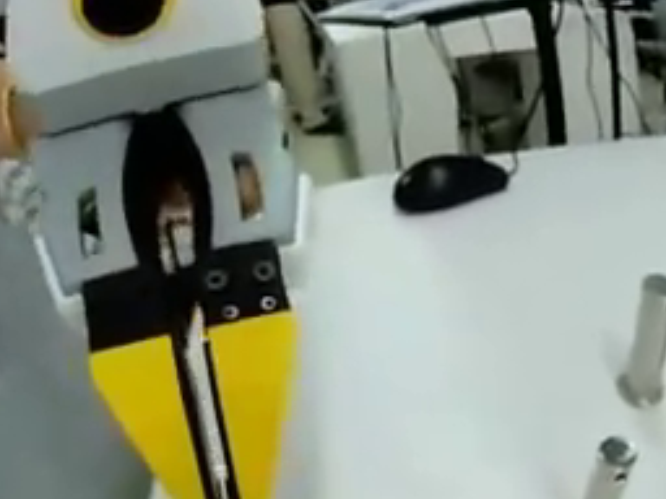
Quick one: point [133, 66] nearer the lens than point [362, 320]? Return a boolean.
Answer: True
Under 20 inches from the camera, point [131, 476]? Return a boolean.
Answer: True
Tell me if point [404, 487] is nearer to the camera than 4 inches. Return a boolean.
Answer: False
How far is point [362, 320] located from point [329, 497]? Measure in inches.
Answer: Approx. 5.5 inches.
